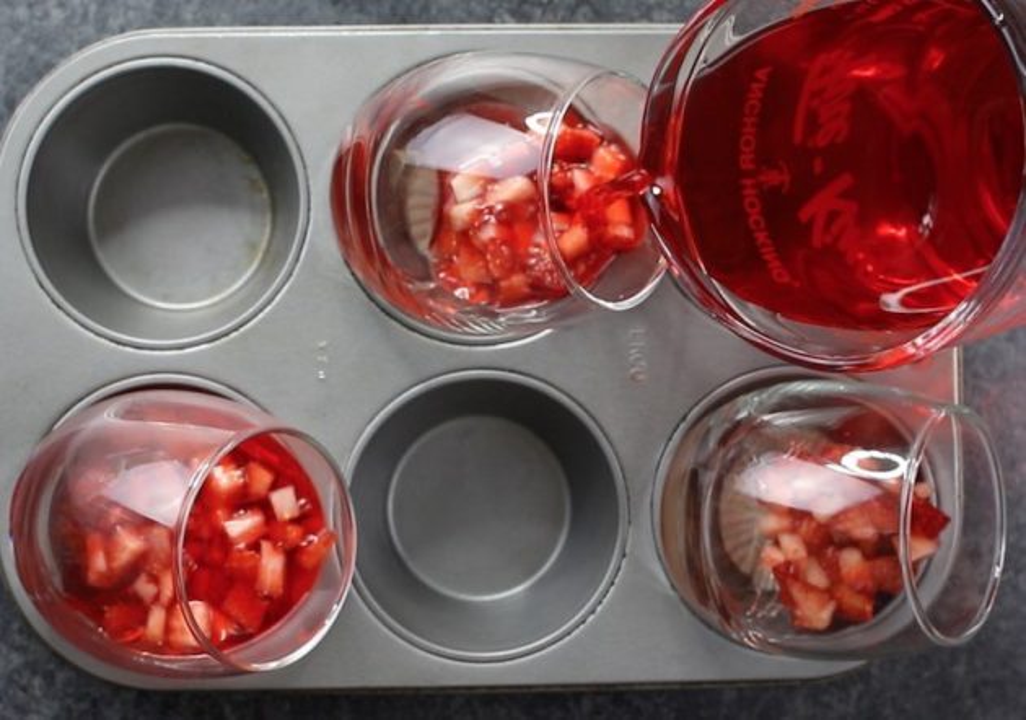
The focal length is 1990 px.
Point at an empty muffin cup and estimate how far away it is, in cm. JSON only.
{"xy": [163, 202], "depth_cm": 64.0}
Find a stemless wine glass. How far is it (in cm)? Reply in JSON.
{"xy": [184, 536], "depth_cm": 53.2}
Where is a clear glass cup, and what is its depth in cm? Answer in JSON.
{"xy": [831, 518], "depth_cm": 56.7}
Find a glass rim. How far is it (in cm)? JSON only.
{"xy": [341, 553], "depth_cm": 56.8}
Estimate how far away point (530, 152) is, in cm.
55.0
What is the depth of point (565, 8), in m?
0.652
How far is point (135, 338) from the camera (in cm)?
60.8
